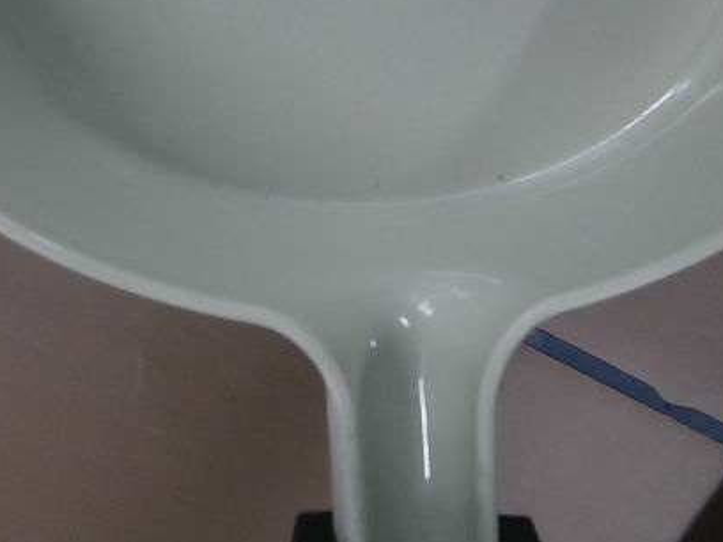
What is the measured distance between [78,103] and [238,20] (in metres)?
0.043

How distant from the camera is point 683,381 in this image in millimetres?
412

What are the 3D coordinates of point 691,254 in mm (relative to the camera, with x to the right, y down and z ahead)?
(63, -3, 157)

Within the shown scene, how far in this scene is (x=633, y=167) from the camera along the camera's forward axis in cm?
19.1

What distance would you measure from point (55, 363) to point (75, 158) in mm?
207

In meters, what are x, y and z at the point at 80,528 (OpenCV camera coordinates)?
(-0.136, 0.125, 0.397)

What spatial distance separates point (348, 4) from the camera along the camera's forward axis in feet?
0.659

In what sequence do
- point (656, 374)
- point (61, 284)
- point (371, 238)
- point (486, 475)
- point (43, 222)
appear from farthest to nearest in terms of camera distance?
point (656, 374)
point (61, 284)
point (371, 238)
point (43, 222)
point (486, 475)

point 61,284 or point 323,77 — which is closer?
point 323,77

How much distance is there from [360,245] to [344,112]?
0.038 meters

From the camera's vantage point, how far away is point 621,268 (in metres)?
0.160

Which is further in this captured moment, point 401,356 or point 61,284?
point 61,284

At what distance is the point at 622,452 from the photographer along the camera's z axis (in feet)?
1.373

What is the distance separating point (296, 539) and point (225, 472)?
0.855 feet

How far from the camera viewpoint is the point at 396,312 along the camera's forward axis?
0.164 metres

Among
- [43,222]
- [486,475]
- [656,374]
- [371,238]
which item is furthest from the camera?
[656,374]

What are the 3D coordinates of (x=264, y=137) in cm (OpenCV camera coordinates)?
(-2.4, -3.3, 20.3)

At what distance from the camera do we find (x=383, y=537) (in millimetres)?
147

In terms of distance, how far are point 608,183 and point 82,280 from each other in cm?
25.2

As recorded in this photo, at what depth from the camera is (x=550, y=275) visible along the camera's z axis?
0.164 meters

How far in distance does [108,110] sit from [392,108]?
6.9 centimetres

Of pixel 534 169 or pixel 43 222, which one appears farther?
pixel 534 169

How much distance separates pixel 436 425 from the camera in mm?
152
